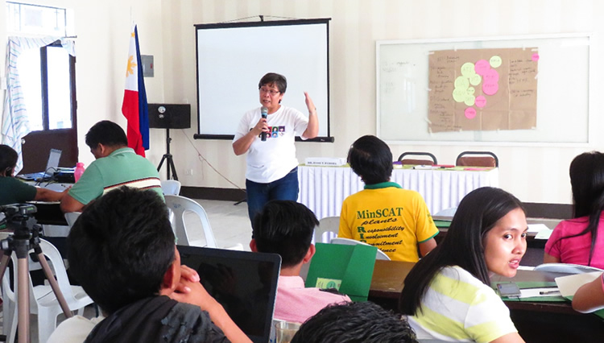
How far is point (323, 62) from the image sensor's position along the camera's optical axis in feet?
24.0

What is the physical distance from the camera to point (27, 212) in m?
2.65

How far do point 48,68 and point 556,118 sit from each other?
16.8 ft

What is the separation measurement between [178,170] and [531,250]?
18.7ft

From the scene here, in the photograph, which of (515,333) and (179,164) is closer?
(515,333)

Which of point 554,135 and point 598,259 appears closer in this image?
point 598,259

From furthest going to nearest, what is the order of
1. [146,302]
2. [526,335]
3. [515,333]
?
1. [526,335]
2. [515,333]
3. [146,302]

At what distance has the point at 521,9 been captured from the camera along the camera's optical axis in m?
6.71

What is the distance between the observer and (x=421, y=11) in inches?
279

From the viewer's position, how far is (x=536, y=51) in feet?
21.8

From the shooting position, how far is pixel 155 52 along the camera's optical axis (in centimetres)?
827

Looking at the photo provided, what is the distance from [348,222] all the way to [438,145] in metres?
4.22

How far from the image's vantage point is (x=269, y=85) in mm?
4730

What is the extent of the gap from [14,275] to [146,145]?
4539mm

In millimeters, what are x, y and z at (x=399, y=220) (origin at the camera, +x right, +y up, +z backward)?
(430, -216, -3018)

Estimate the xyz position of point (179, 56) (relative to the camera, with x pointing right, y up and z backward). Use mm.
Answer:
(-1486, 1398, -8289)

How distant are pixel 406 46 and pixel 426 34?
0.24 meters

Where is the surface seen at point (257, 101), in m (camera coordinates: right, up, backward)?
(-0.50, 0.79, -7.62)

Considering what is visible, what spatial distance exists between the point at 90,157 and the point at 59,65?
1061mm

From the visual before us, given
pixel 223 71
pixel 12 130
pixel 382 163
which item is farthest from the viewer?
pixel 223 71

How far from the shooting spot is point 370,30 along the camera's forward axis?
288 inches

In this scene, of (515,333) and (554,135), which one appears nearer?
(515,333)

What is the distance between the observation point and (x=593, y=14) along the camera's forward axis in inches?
255
